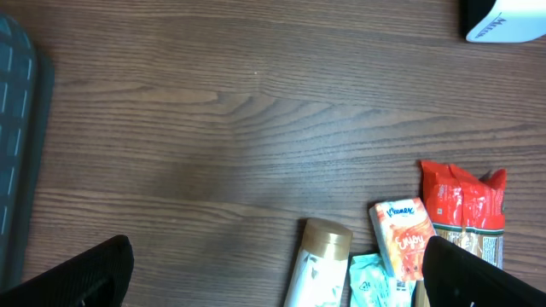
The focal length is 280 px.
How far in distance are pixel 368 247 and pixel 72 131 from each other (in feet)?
1.159

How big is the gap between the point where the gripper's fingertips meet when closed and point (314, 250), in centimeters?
18.1

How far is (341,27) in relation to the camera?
1.057 ft

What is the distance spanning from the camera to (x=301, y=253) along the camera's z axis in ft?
0.899

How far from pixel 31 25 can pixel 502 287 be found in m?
0.446

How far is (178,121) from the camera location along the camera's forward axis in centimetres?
30.9

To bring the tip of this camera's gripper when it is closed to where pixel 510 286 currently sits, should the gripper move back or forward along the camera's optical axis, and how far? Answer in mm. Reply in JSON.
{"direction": "back", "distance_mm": 33}

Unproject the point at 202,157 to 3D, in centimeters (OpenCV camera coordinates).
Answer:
(-7.9, 0.3, 30.8)

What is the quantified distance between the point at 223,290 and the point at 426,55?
0.354 meters

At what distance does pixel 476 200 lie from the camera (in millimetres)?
276

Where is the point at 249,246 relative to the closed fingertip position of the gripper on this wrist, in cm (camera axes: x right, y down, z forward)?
(-2.6, 6.8, 20.9)

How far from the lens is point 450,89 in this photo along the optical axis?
0.322 metres

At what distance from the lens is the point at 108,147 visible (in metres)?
0.305

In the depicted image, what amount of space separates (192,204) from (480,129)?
34.2 centimetres

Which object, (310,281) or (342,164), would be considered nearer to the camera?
(310,281)

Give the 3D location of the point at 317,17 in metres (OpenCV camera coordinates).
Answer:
(0.051, -0.160, 0.322)

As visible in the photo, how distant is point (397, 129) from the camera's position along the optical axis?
0.317 meters

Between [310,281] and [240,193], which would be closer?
[310,281]

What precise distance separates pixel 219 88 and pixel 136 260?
210 millimetres

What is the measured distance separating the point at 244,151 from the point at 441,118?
9.09 inches

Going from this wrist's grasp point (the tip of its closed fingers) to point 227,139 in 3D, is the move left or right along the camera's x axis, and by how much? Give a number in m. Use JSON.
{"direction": "left", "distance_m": 0.051}

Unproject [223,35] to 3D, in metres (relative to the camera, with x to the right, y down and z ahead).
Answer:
(-0.058, -0.136, 0.317)

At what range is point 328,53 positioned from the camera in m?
0.320

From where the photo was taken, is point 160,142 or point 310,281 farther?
point 160,142

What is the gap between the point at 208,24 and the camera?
317 millimetres
